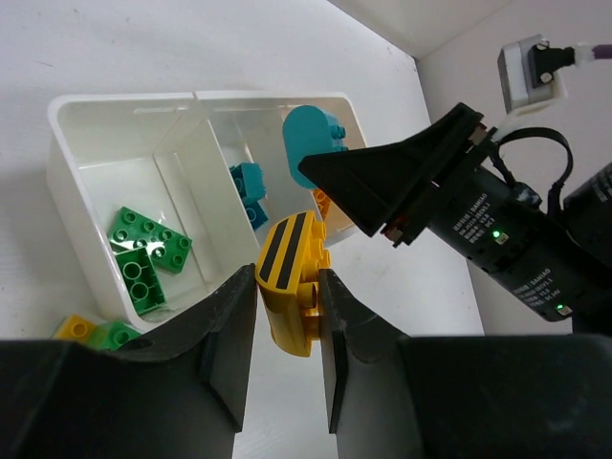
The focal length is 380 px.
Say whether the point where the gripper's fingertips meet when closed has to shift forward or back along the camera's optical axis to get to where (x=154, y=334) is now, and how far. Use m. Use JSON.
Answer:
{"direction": "back", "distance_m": 0.067}

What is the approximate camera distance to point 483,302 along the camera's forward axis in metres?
0.761

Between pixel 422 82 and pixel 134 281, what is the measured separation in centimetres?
80.9

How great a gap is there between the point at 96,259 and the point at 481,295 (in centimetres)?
73.4

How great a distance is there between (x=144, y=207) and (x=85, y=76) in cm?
11.8

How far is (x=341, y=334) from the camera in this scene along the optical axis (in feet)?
0.268

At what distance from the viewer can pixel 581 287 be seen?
22.3 cm

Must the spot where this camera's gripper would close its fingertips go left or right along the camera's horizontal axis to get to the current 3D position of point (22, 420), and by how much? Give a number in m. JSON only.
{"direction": "left", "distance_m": 0.017}

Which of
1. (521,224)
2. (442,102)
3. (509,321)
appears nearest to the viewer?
(521,224)

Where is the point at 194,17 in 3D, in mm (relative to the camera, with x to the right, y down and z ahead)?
(-125, -239, 409)

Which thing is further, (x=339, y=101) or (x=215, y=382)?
(x=339, y=101)

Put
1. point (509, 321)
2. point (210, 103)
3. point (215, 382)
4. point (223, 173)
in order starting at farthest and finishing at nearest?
point (509, 321)
point (223, 173)
point (210, 103)
point (215, 382)

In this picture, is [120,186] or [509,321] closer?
[120,186]

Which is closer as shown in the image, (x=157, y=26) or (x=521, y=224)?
(x=521, y=224)

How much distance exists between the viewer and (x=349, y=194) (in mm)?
264

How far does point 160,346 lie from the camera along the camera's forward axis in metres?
0.072

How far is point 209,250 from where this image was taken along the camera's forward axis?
0.344m

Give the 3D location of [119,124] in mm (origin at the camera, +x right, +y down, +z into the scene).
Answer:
(-129, -75, 254)

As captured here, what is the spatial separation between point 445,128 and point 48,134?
0.284 m

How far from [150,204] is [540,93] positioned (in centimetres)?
29.5

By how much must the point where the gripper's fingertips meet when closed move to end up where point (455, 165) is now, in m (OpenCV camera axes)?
(0.098, -0.059, 0.082)

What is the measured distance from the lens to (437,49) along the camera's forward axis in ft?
2.757

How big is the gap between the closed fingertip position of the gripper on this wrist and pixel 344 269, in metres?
0.332

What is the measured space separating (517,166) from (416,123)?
0.697ft

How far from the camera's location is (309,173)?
275mm

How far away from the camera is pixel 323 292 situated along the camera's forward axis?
116 mm

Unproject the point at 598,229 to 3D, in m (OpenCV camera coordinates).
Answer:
(0.155, -0.003, 0.198)
